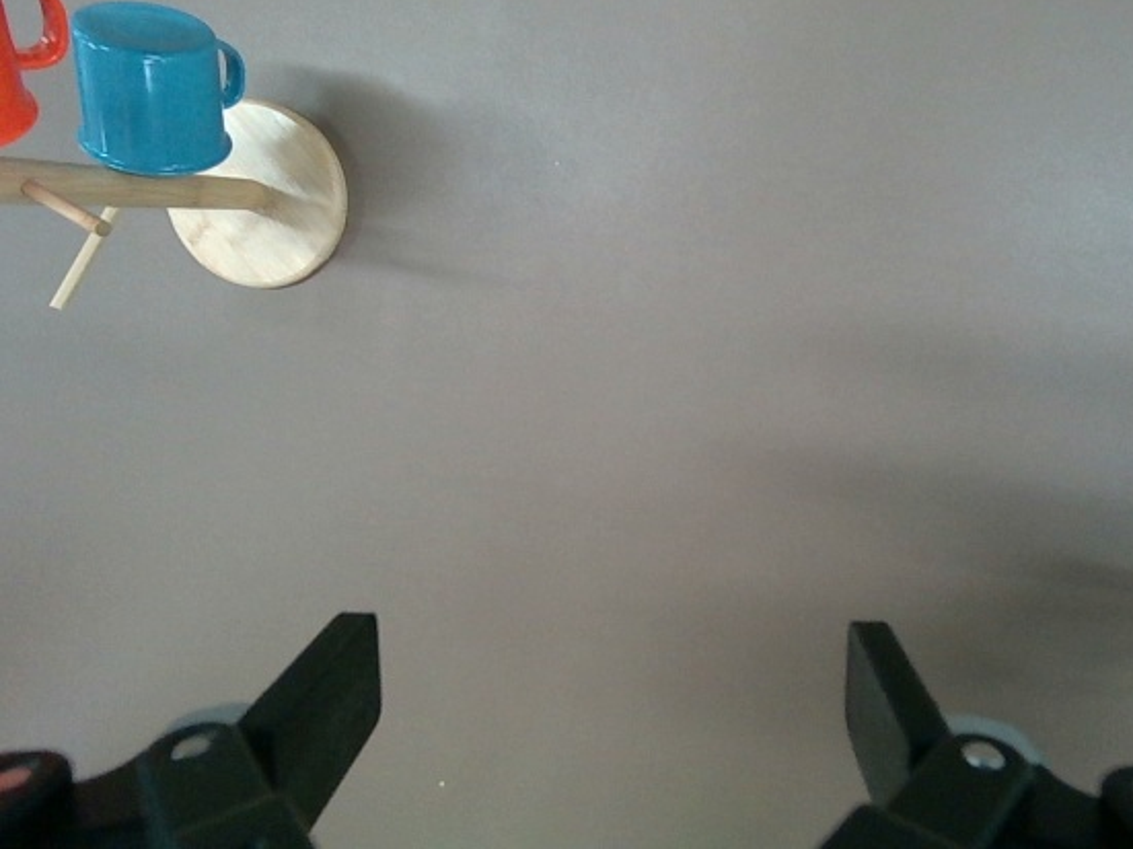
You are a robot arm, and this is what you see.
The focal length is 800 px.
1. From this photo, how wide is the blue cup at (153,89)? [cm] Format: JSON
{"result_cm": 8.6}
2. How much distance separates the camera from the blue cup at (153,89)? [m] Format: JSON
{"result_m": 0.413}
